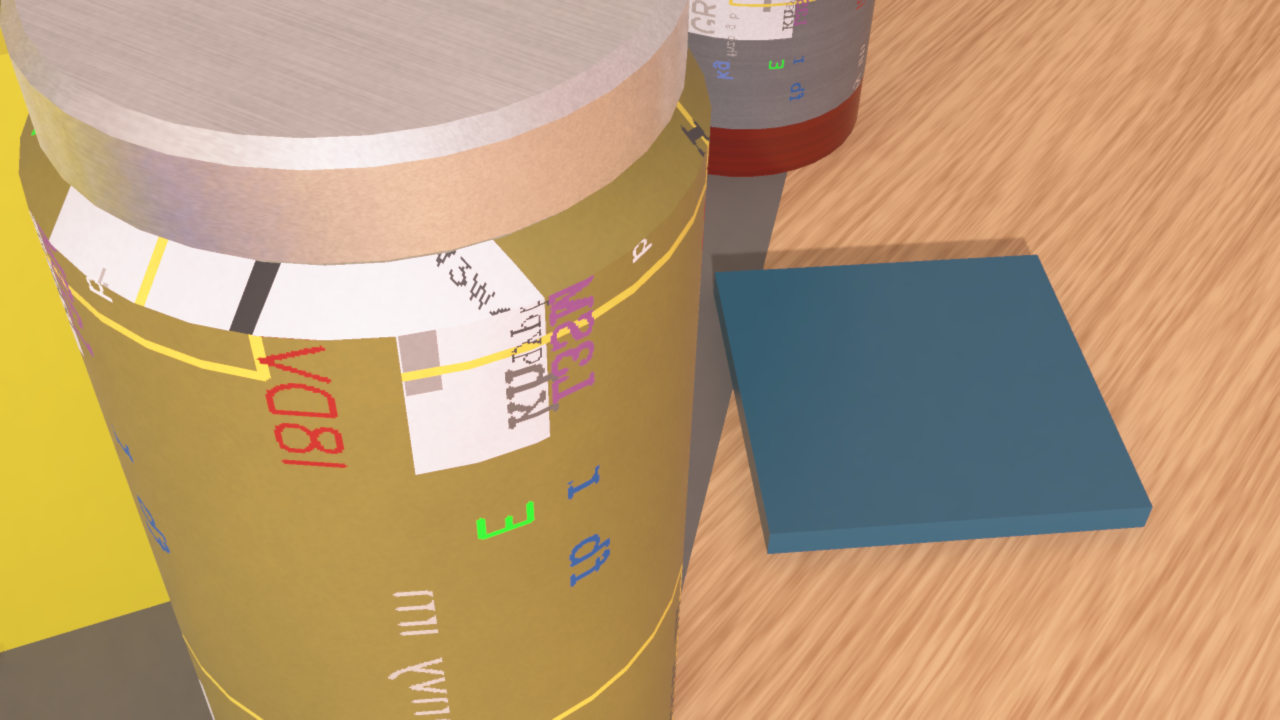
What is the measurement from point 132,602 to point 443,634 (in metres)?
0.119

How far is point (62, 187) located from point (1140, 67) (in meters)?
0.336

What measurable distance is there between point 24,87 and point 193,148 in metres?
0.024

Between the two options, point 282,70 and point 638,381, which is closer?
point 282,70

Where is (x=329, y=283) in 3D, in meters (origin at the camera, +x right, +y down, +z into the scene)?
(-0.030, -0.007, 0.138)

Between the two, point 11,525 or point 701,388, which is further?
point 701,388

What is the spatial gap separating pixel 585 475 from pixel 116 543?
5.02 inches

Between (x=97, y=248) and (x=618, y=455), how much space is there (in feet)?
0.203

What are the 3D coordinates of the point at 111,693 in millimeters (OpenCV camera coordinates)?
(-95, 60, 258)

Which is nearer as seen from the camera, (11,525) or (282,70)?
(282,70)

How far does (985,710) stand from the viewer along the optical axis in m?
0.259

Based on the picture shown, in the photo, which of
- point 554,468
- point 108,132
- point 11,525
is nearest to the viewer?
point 108,132

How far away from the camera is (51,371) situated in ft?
0.741

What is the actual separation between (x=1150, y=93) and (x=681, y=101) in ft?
0.914

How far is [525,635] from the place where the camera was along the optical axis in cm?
18.0

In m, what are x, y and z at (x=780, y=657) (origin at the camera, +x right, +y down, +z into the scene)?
(0.026, 0.055, 0.266)

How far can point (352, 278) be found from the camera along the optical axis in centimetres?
13.8

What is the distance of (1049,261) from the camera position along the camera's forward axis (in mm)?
347

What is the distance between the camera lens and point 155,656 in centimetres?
26.3

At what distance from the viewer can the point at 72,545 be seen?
0.253 meters

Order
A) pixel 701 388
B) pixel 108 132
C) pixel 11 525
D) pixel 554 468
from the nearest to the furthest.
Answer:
pixel 108 132
pixel 554 468
pixel 11 525
pixel 701 388

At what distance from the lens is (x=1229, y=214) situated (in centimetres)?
36.1

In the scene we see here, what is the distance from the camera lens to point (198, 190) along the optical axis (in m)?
0.131
